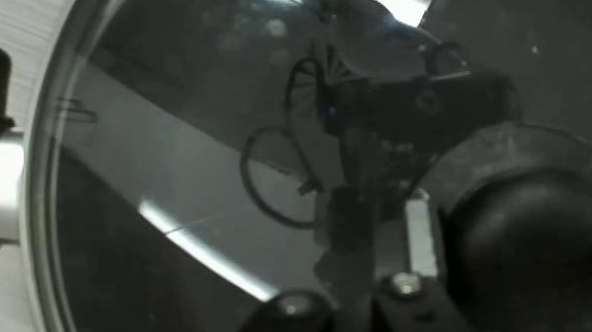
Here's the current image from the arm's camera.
[request] what depth is the spot at pixel (132, 27) at
In cm, please.
[reply] 21.5
[request] what depth is the small dark knob at (543, 254) at
In cm, please.
[reply] 15.1
[request] what depth is the spot at pixel (456, 84) at
In cm, please.
[reply] 20.7
[request] what depth is the spot at pixel (332, 260) at
In cm, please.
[reply] 21.6
[request] what depth is the spot at pixel (122, 279) at
In cm, please.
[reply] 22.6
[request] what depth is the spot at pixel (372, 64) at
In cm, please.
[reply] 20.8
[request] What's the distance from my viewpoint to the spot at pixel (493, 294)? In cm, please.
[reply] 15.1
